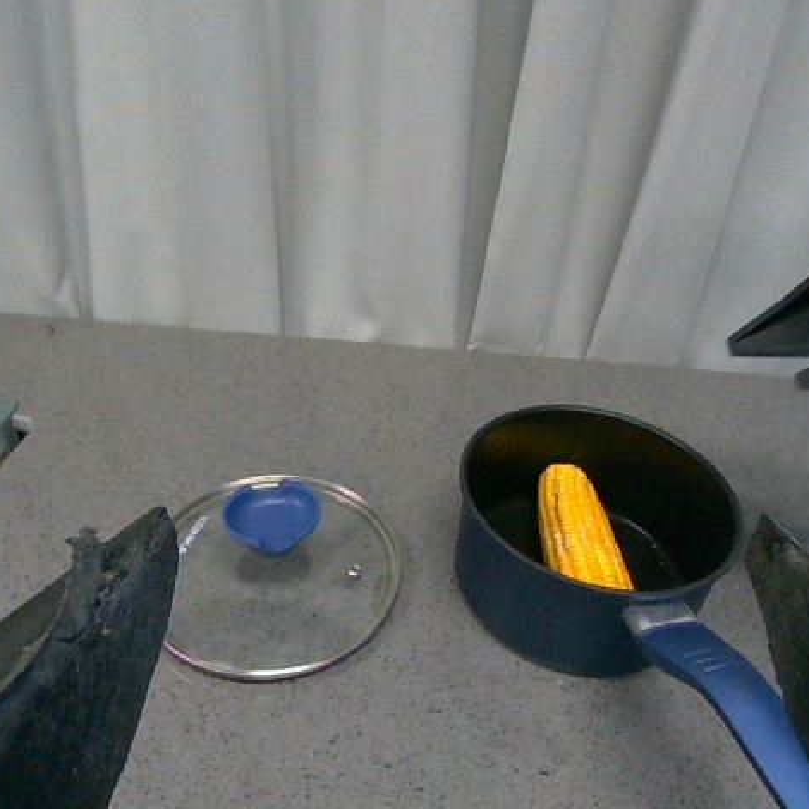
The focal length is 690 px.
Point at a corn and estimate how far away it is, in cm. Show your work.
Pixel: (576, 533)
Opposite edges: (543, 545), (609, 520)
Size in pixels = √((609 - 543)² + (545 - 520)²) = 71 px
Physical size ≈ 4.6 cm
Distance = focal length × physical size / size in pixels = 690 × 4.6 / 71 = 44.7 cm
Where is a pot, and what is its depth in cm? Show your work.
Pixel: (675, 516)
Opposite edges: (616, 676), (726, 485)
Size in pixels = √((726 - 616)² + (676 - 485)²) = 220 px
Physical size ≈ 13.6 cm
Distance = focal length × physical size / size in pixels = 690 × 13.6 / 220 = 42.7 cm
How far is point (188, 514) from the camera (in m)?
0.49
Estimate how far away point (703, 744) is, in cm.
37.5
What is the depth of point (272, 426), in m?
0.59
